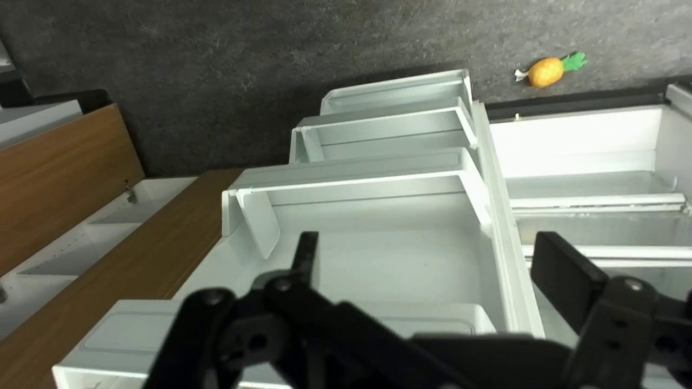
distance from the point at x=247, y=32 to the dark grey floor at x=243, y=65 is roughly 0.12 metres
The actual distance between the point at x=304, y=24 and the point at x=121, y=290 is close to 1.02 metres.
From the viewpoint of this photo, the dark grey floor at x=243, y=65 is 1.51 metres away.
